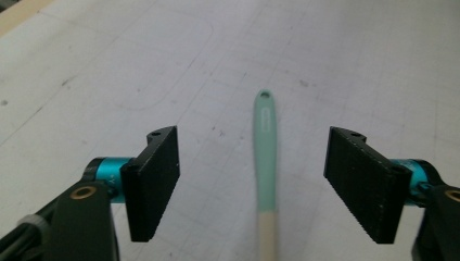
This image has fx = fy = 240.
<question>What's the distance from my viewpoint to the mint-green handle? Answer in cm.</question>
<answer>21 centimetres</answer>
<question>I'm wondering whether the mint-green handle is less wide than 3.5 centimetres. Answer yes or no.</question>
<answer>Yes</answer>
